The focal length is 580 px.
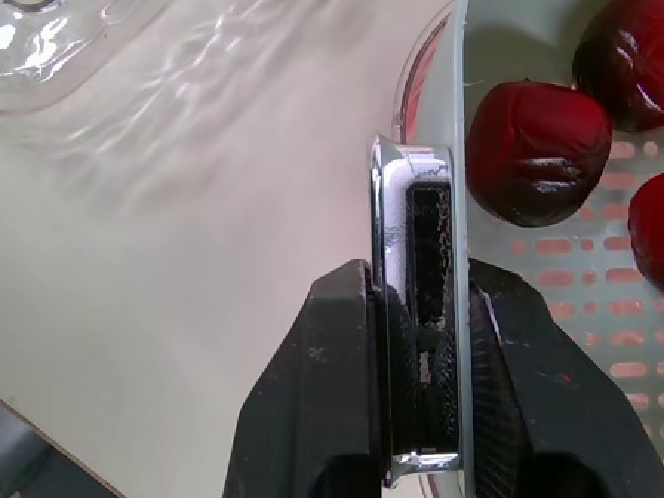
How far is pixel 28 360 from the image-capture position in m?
0.199

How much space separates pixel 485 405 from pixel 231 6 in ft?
0.589

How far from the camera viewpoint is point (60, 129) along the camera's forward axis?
0.202 metres

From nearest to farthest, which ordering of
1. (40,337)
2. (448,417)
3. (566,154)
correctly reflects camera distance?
(448,417) → (566,154) → (40,337)

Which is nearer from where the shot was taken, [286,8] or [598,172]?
[598,172]

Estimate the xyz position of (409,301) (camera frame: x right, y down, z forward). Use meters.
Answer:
(0.010, 0.007, 0.078)

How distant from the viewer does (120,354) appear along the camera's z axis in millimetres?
200

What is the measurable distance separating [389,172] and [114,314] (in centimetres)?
14.9

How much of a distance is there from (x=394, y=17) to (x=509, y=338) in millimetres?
166

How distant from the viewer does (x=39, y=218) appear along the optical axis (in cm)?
20.1

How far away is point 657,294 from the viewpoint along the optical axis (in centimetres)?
14.3

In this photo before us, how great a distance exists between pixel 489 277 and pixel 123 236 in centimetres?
15.3

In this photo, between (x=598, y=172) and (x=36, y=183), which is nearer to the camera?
(x=598, y=172)

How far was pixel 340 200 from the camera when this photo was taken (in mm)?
203

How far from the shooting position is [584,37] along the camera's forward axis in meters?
0.133

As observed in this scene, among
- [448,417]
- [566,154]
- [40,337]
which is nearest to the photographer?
[448,417]

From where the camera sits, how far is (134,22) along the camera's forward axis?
20.4 cm

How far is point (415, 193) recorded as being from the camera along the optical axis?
0.260 feet

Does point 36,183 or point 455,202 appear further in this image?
point 36,183

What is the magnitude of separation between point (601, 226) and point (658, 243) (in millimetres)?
16

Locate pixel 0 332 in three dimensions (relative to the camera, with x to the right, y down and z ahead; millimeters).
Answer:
(-110, 28, 199)

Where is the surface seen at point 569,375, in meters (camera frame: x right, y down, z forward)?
(0.026, 0.014, 0.064)
